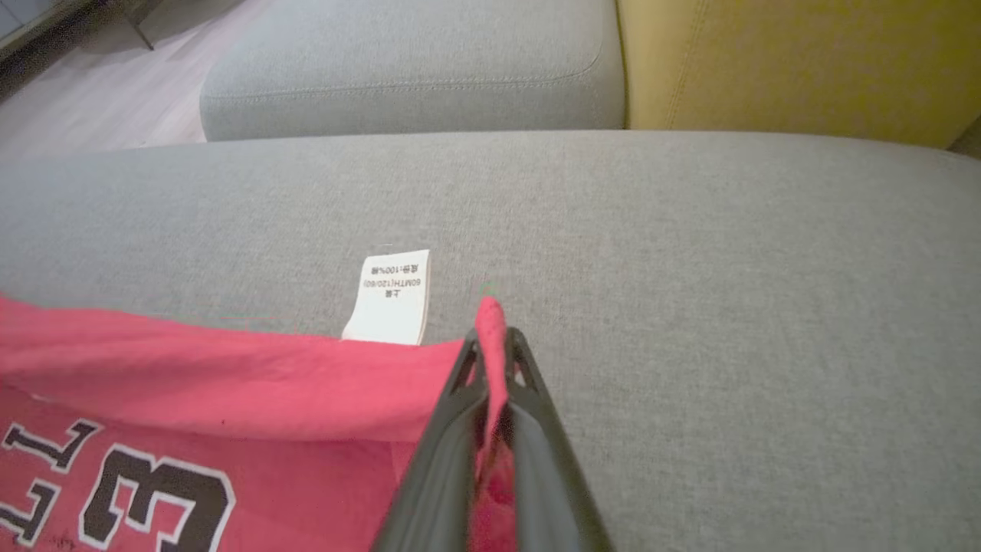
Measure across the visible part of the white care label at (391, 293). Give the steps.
True span: about 3.9 cm
Opposite edges: (357, 291), (426, 297)
Span in the image = sqrt((426 - 357)^2 + (297 - 291)^2) = 69 px
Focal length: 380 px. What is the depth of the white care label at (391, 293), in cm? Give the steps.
Depth = focal length * true span / span in the image = 380 * 3.9 / 69 = 21.5 cm
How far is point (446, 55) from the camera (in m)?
0.417
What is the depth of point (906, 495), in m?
0.136
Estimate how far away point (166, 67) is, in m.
1.349
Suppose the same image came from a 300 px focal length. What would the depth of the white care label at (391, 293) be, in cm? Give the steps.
Depth = focal length * true span / span in the image = 300 * 3.9 / 69 = 17.0 cm
